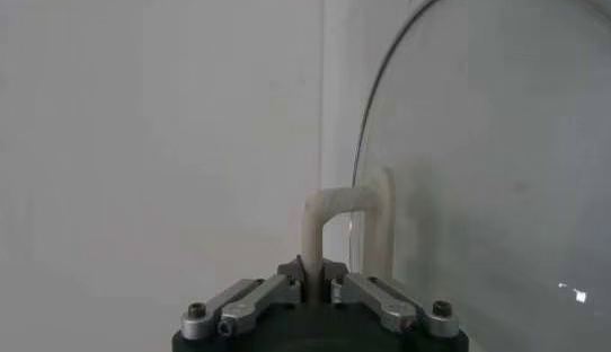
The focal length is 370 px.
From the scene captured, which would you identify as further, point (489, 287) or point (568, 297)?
point (489, 287)

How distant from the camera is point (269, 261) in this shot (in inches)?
21.35

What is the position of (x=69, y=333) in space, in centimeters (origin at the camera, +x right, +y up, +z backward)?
(-33.5, -22.2, -50.2)

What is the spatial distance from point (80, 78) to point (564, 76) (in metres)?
0.51

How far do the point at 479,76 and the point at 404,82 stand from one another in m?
0.08

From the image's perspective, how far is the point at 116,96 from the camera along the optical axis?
47.1 cm

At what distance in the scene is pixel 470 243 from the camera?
18.1 centimetres

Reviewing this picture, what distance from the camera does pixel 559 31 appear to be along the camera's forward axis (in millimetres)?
129

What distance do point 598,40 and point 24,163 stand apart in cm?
57.1

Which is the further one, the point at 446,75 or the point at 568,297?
the point at 446,75

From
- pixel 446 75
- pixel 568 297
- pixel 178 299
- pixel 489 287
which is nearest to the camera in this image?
pixel 568 297

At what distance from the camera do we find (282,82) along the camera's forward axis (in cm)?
50.7

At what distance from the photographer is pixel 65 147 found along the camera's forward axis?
1.536ft

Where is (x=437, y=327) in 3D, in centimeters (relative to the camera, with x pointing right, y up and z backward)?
(5.2, -6.0, -14.8)

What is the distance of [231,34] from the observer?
0.48 metres

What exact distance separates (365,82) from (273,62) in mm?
205

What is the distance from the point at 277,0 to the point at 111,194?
1.120 feet

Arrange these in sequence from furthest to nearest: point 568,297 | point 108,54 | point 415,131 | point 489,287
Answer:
1. point 108,54
2. point 415,131
3. point 489,287
4. point 568,297

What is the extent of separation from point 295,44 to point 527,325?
0.44 meters

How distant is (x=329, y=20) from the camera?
45.9 cm

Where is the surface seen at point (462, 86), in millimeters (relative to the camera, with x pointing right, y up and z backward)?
(77, 44, -186)

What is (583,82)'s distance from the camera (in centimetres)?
12.1
